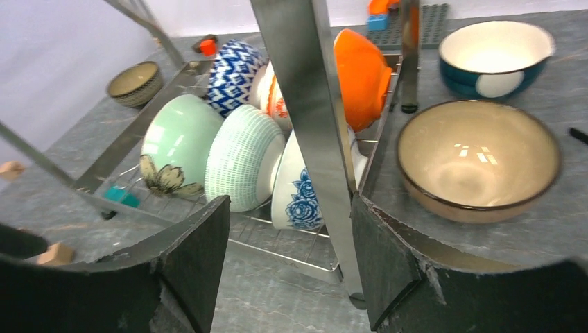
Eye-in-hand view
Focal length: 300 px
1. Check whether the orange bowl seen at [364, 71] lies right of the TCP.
yes
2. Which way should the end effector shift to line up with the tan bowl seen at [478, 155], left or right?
Right.
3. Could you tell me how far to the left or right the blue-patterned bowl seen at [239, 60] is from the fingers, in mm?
Best guess: 57 millimeters left.
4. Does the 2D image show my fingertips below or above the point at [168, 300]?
The fingertips appear above the point at [168, 300] in the 2D image.
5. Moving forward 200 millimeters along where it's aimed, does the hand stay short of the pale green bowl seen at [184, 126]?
no
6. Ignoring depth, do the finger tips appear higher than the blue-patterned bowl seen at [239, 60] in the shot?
No.
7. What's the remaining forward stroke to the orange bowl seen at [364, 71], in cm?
The orange bowl seen at [364, 71]: 15.9 centimeters.
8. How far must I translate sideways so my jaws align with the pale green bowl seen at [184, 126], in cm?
10.0 centimeters left to line up with the pale green bowl seen at [184, 126].
